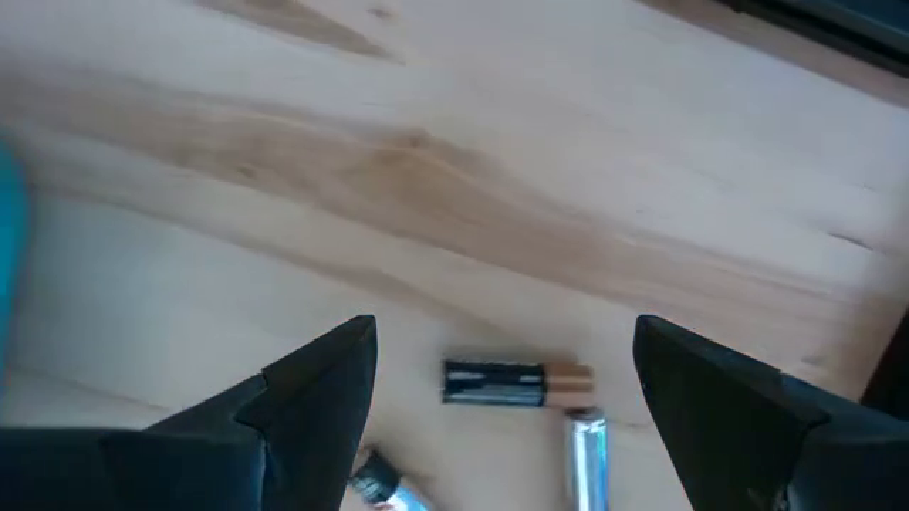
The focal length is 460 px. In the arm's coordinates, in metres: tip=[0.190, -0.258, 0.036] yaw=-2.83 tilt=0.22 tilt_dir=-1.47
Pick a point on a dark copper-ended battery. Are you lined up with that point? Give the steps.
Dark copper-ended battery: pixel (503, 383)
Spot straight below the gripper: (487, 300)
Error right in the picture ≈ 0.005 m
Error up in the picture ≈ -0.027 m
Picture right, in the arm's axes = (cos(yaw), sin(yaw)) = (cos(-2.83), sin(-2.83)) = (-0.952, -0.307)
Picture up, in the arm's axes = (-sin(yaw), cos(yaw)) = (0.307, -0.952)
Move = error right × picture right + error up × picture up = 0.005 × (-0.952, -0.307) + (-0.027) × (0.307, -0.952) = (-0.013, 0.024) m
Target = tip + move = (0.190, -0.258) + (-0.013, 0.024) = (0.177, -0.234) m
Distance to move = √((-0.013)² + 0.024²) = 0.027 m
Lined up (within 0.02 m)? 0.027 ≥ 0.02, so no
